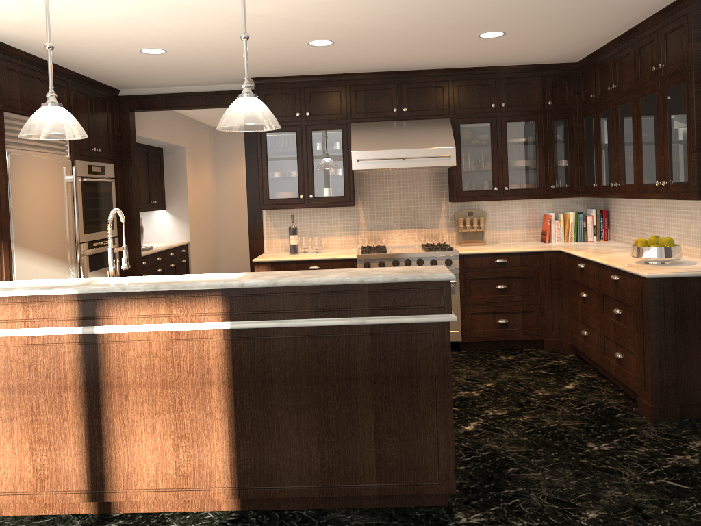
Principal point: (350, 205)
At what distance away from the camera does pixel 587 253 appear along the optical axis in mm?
4849

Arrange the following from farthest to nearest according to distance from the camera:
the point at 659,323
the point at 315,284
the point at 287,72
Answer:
the point at 287,72 > the point at 659,323 > the point at 315,284

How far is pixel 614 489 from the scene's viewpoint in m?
2.90

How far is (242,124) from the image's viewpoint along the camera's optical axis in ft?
9.31

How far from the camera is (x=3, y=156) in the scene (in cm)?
412

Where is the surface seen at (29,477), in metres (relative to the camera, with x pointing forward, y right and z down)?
(2.80, -1.49, 1.26)

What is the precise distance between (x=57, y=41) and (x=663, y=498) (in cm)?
448

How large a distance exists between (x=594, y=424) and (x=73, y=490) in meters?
2.91

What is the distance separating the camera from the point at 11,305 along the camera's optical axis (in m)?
2.78

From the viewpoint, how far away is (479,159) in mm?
5680

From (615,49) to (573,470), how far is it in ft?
10.6

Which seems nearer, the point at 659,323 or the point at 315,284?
the point at 315,284

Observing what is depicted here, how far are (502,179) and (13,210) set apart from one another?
4.06m

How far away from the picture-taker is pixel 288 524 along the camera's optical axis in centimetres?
270

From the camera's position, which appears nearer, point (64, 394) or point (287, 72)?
point (64, 394)

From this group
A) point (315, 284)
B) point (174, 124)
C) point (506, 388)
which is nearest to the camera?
point (315, 284)

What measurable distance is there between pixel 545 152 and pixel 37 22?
168 inches

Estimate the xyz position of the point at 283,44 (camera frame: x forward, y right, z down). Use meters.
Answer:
(4.49, -0.50, -1.20)

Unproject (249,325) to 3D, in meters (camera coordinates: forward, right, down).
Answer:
(2.72, -0.45, 0.54)

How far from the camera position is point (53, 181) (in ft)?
15.6

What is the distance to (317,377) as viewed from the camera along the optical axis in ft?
9.00

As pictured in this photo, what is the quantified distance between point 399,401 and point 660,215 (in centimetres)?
312

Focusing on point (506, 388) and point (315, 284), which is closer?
point (315, 284)
